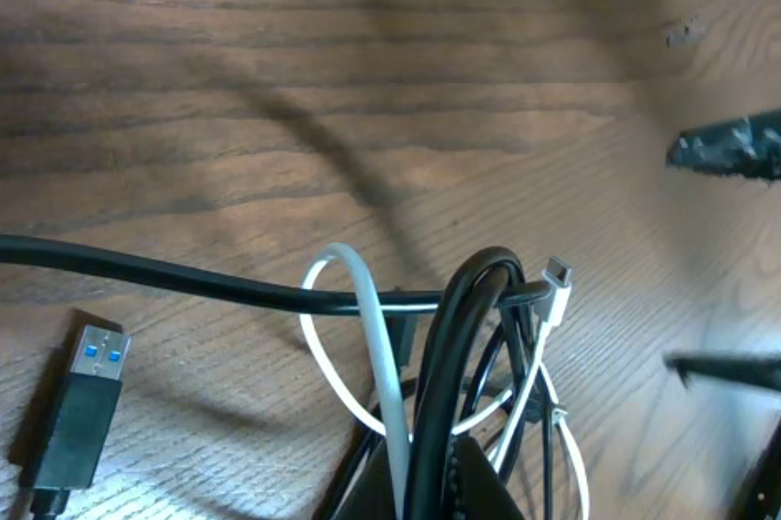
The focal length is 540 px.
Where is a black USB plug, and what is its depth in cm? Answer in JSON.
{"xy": [58, 472], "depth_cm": 13.1}
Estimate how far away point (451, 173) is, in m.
0.236
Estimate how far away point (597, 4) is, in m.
0.326
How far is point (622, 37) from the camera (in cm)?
34.8
